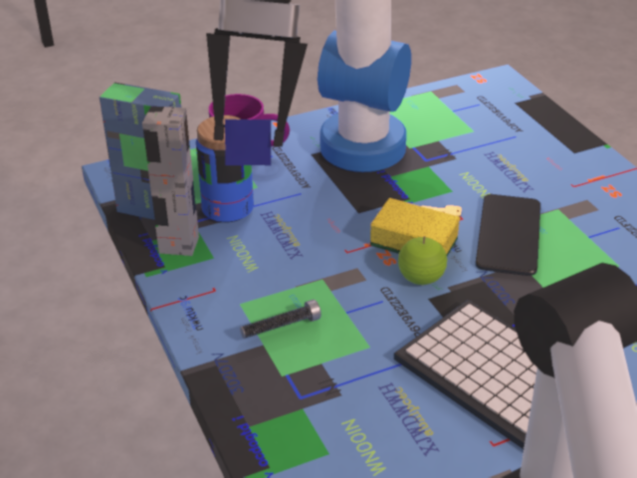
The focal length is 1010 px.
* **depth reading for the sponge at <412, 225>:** 1.29 meters
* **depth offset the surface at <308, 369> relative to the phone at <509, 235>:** -0.18 meters
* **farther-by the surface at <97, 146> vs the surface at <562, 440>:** 2.34 meters
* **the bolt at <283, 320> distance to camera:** 1.18 meters
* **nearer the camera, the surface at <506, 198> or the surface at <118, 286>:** the surface at <506, 198>
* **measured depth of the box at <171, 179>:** 1.23 meters
